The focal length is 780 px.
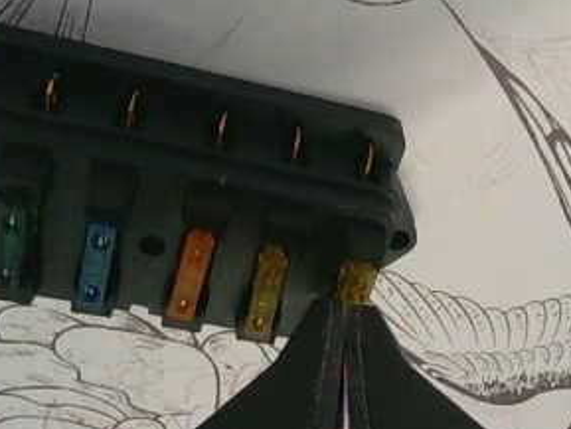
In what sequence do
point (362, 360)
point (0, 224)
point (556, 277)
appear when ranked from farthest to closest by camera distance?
point (556, 277)
point (0, 224)
point (362, 360)

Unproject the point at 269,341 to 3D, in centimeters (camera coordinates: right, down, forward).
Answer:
(-0.3, 2.5, 15.6)

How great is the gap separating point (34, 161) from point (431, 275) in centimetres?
9.7

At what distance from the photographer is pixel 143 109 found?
154 millimetres

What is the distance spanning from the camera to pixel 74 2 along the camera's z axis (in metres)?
0.15

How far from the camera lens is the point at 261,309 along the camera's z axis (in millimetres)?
153

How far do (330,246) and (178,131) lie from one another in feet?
0.12

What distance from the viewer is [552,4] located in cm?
15.4

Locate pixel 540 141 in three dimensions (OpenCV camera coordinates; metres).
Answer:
(0.058, -0.017, 0.170)

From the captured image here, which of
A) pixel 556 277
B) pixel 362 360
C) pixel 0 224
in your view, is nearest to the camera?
pixel 362 360

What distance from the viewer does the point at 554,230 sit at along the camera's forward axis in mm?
184

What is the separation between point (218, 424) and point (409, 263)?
10.9 cm

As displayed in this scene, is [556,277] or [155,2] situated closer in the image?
[155,2]

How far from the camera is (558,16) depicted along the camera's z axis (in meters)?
0.15

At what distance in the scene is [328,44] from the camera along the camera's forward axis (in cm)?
15.8

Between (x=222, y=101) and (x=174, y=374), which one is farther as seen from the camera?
(x=174, y=374)

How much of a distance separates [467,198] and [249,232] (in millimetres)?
57

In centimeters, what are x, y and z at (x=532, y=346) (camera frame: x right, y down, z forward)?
(6.7, 3.6, 20.4)

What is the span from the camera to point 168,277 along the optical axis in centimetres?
15.6

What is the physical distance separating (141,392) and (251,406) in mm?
126

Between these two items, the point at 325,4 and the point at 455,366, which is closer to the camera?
the point at 325,4

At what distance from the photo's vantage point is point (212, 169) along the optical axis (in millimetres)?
149

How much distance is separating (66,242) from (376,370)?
7.4cm
